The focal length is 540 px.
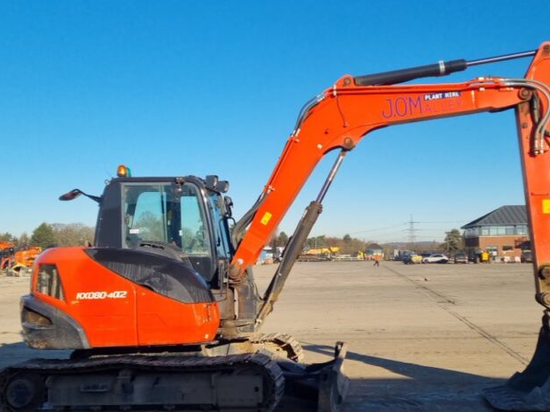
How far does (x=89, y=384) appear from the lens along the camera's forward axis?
5.73m

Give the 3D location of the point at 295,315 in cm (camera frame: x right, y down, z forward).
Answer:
(63, 336, 1657)

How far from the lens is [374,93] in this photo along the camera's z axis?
6258mm

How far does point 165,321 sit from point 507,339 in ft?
26.4

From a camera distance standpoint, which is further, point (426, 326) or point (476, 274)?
point (476, 274)

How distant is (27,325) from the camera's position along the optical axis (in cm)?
585

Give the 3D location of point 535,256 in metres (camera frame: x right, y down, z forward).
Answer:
(2.89, 0.57, 5.91)

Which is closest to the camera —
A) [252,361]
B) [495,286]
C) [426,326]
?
[252,361]

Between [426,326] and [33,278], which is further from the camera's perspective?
[426,326]

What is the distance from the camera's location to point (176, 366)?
5.51 m

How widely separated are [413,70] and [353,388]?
4.22m

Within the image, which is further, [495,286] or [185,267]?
[495,286]

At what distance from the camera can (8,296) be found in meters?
26.4

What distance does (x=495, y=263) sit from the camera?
62.2 meters

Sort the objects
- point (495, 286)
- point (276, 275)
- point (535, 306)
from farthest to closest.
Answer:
point (495, 286)
point (535, 306)
point (276, 275)

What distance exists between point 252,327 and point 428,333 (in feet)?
22.9

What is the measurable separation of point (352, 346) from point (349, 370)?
230cm

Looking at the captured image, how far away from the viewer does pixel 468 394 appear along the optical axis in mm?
6599

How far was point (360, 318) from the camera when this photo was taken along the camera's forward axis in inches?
601

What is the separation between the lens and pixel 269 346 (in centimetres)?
743

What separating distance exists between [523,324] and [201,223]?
10.1 metres

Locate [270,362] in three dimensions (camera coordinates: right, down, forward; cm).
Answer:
(-4, 161, 556)

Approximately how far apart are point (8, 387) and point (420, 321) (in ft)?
35.0
